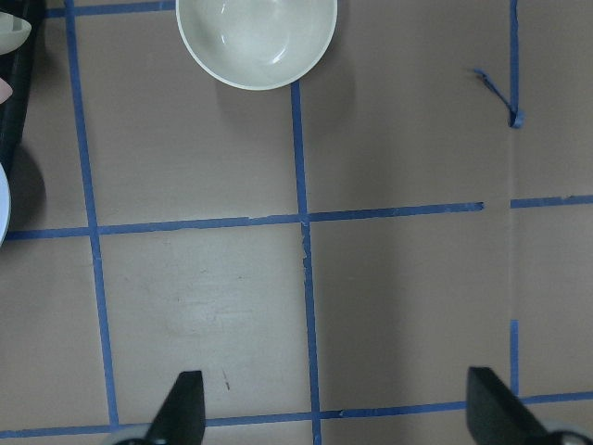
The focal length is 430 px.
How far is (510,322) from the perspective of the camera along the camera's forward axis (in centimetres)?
50.8

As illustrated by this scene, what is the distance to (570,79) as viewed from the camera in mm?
478

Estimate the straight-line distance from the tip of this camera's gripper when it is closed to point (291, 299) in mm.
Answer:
342

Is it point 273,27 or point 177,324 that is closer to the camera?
point 273,27

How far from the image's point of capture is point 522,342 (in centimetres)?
51.1

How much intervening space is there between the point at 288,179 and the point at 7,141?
0.307 meters

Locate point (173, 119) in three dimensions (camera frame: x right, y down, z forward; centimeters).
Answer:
(-13.8, -11.6, 47.5)

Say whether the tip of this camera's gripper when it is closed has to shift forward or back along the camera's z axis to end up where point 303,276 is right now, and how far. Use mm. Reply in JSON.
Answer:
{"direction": "forward", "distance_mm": 337}

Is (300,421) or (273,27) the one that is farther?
(300,421)

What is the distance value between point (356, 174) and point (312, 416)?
293mm

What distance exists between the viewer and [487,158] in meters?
0.485

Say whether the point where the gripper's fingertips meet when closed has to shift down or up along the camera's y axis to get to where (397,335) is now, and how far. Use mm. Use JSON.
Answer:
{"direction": "down", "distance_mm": 73}

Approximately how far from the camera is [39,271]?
49.1cm

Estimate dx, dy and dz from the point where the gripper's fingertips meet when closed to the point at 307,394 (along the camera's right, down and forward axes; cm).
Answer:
(-0.3, 14.6, 35.3)

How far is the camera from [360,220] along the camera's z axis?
0.492 meters

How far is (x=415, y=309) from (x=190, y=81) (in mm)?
364

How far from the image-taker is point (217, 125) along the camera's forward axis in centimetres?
47.7

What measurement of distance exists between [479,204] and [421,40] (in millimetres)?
194

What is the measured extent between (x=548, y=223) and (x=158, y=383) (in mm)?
492

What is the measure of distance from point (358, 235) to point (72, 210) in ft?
1.064

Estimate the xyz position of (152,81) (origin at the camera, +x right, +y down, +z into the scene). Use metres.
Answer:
(-0.160, -0.157, 0.471)

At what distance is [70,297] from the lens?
49.5cm

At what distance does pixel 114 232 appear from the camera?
0.488m

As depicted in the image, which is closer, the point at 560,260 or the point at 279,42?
the point at 279,42

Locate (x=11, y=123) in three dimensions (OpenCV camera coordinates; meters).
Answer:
(-0.310, -0.109, 0.462)
